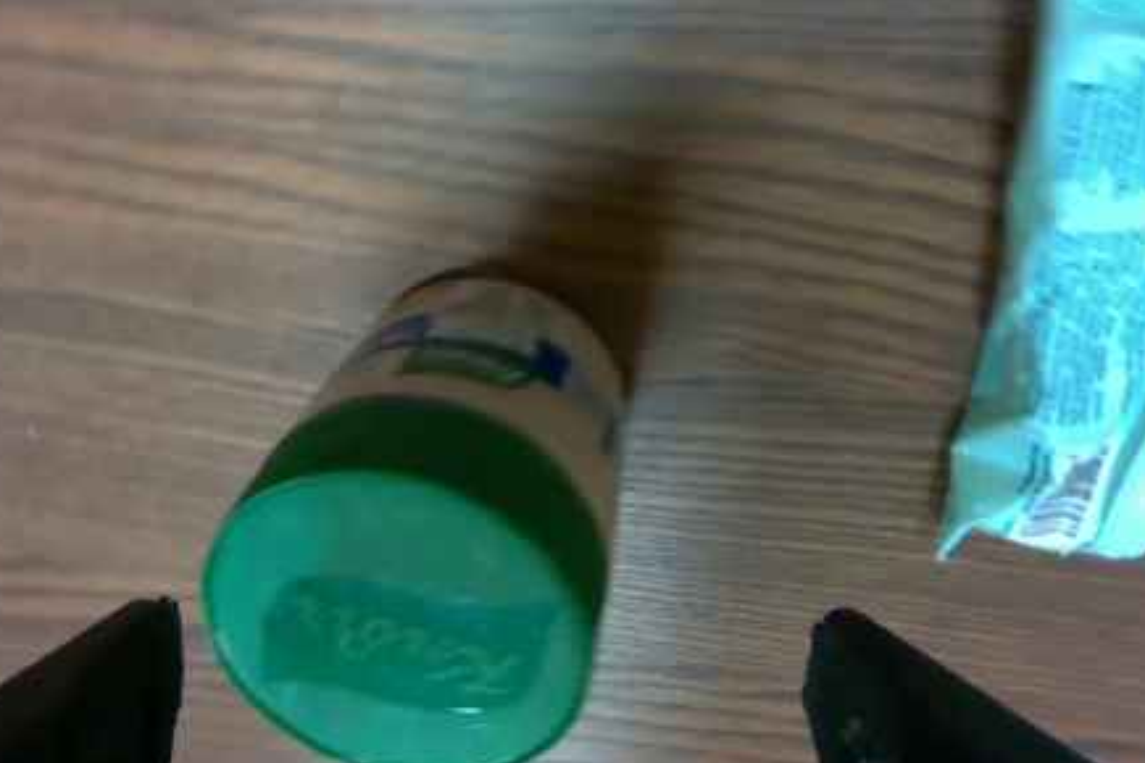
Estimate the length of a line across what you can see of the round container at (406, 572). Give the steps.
Physical size ≈ 5.8 cm
Edge pixels: (249, 490), (606, 558)
Apparent size = sqrt((606 - 249)^2 + (558 - 490)^2) = 363 px
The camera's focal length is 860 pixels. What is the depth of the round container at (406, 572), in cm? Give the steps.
Distance = focal length * physical size / apparent size = 860 * 5.8 / 363 = 13.7 cm
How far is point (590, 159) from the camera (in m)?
0.18
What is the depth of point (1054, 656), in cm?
21.2
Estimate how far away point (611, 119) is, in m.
0.18
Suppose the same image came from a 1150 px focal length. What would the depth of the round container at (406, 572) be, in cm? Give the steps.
Distance = focal length * physical size / apparent size = 1150 * 5.8 / 363 = 18.4 cm
